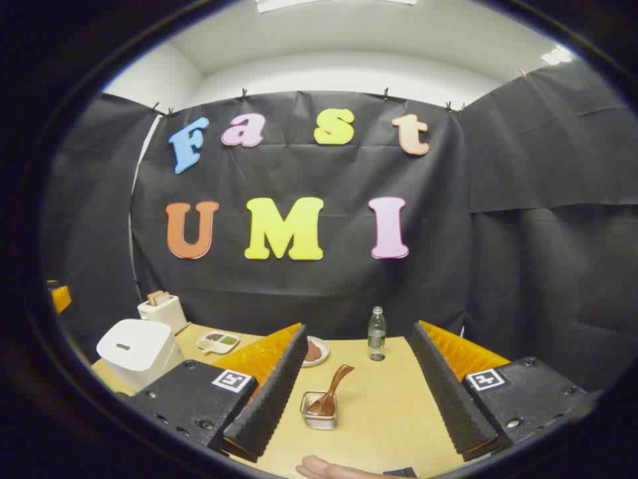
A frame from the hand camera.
Need depth of the bottle at 376,330 from the camera. Answer in millimetres. Tell me briefly.
The depth is 613 millimeters.
Need depth of pixel 359,338 from the camera. Answer in millimetres. Tell me briefly.
The depth is 884 millimeters.
Need depth of pixel 486,309 from the camera. Answer in millimetres. Tell me briefly.
The depth is 687 millimeters.
